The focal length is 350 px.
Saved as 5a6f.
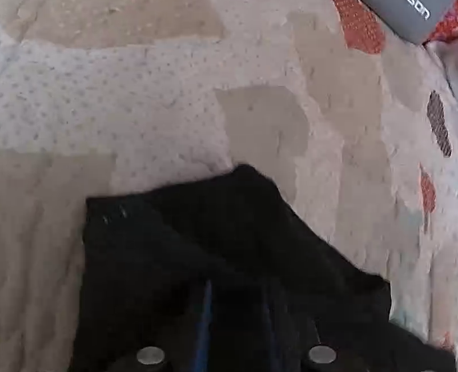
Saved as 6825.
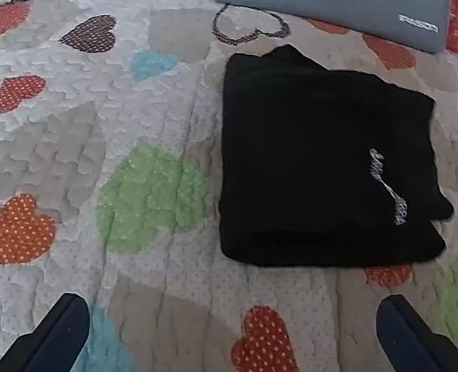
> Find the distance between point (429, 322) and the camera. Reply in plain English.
Maybe 8.4 inches.
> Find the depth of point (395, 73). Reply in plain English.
16.2 inches.
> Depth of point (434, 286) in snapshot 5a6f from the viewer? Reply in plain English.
10.9 inches.
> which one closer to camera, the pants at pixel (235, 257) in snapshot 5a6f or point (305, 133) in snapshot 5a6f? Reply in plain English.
Looks like the pants at pixel (235, 257) in snapshot 5a6f.
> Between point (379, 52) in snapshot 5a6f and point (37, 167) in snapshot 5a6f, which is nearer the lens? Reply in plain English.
The closer one is point (37, 167) in snapshot 5a6f.
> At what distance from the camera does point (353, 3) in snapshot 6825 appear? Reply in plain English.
17.6 inches.
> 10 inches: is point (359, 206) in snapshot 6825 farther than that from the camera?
no
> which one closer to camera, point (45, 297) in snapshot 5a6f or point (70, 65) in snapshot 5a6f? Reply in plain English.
Point (45, 297) in snapshot 5a6f is nearer the lens.
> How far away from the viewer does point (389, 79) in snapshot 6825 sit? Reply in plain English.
The camera is 15.8 inches from point (389, 79) in snapshot 6825.
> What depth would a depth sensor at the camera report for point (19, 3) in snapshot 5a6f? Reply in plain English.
It's roughly 4.6 inches from the lens.
